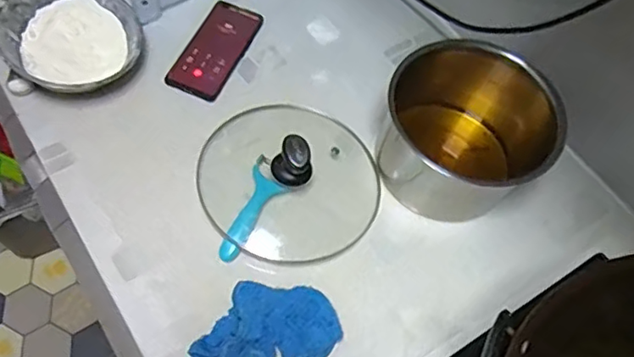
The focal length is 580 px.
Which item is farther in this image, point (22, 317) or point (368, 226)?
point (22, 317)

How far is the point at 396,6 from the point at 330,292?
470 millimetres

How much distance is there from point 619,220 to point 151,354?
0.607m

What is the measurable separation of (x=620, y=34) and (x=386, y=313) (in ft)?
1.583

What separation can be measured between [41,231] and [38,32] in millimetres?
764

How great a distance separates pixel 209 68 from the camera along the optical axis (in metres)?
0.791

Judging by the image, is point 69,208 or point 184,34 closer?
point 69,208

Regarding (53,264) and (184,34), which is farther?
(53,264)

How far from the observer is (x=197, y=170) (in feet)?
2.322

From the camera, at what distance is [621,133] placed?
844 millimetres

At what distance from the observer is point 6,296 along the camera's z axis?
4.242ft

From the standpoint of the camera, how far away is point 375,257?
0.690 meters

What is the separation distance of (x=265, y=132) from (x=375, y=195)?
15.9cm

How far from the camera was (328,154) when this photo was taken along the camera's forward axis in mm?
739

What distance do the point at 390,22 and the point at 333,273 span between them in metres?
0.411

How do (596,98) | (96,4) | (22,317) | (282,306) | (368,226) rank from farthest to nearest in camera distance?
(22,317) > (596,98) > (96,4) > (368,226) > (282,306)

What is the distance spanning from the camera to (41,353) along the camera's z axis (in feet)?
4.180

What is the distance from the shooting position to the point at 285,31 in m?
0.843

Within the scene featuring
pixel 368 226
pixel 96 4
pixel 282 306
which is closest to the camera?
pixel 282 306

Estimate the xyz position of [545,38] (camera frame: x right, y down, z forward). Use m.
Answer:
(0.307, -0.190, 0.849)

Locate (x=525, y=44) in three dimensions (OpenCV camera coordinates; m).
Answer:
(0.283, -0.183, 0.852)

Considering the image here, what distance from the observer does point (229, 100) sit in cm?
77.5

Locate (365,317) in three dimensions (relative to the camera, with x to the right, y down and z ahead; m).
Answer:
(0.052, 0.157, 0.651)
